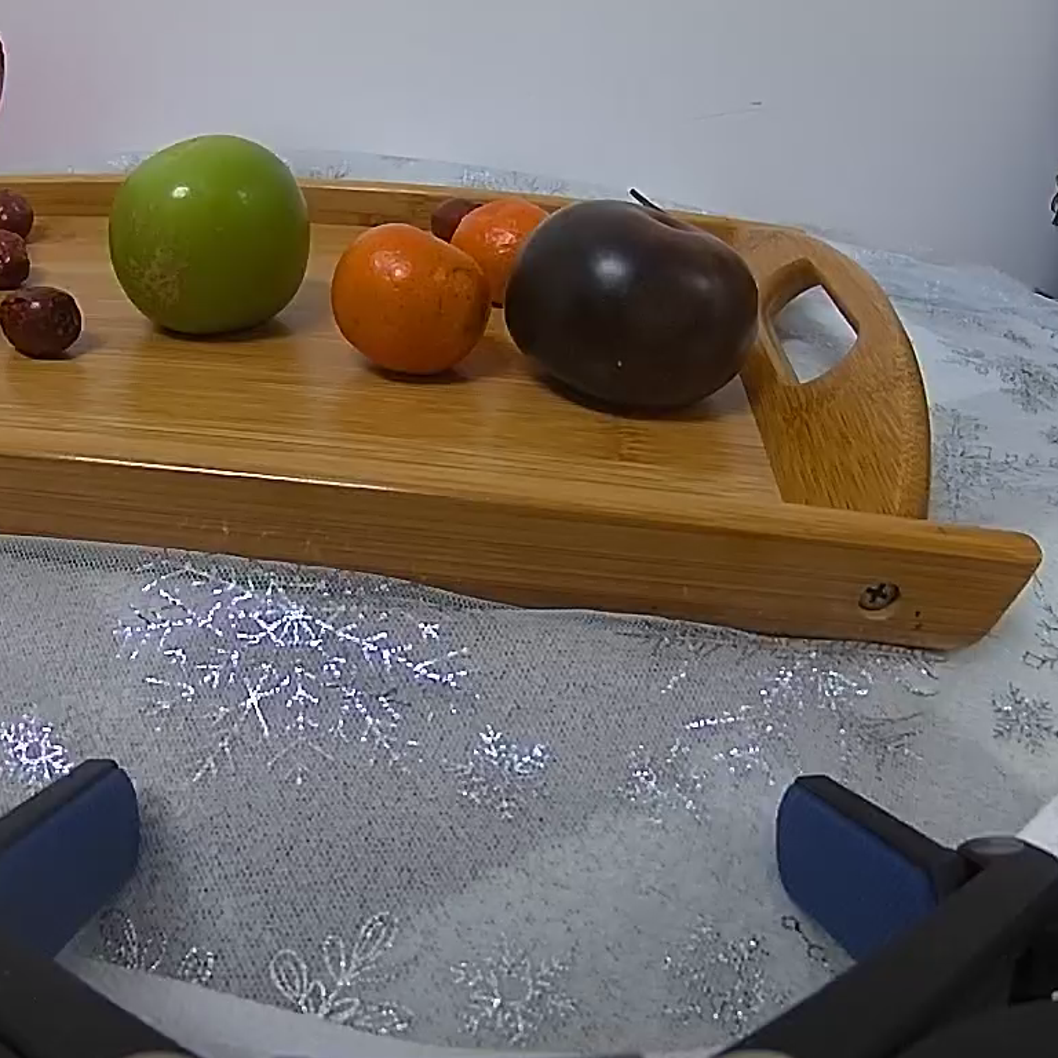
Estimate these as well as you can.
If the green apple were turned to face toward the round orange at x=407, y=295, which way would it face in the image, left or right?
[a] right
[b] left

a

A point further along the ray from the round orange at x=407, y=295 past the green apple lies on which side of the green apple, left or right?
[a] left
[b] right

a

